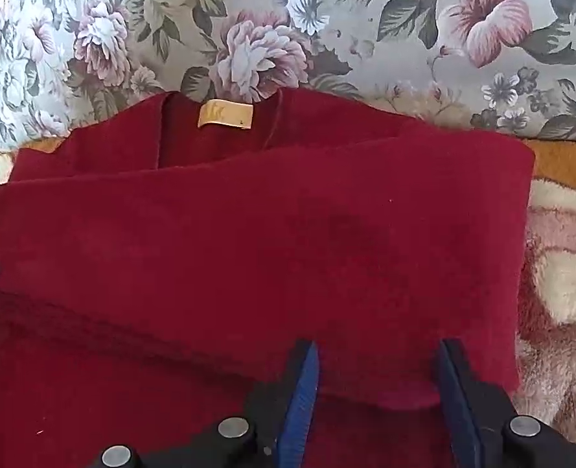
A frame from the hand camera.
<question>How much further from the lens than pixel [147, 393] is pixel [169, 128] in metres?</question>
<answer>roughly 0.133 meters</answer>
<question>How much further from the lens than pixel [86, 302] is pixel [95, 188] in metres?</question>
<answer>roughly 0.057 meters</answer>
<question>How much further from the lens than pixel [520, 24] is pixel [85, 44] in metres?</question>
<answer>roughly 0.119 meters</answer>
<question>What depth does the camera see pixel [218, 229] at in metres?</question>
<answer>roughly 0.195 meters</answer>
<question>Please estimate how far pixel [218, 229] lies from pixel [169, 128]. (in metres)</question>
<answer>roughly 0.146 meters</answer>
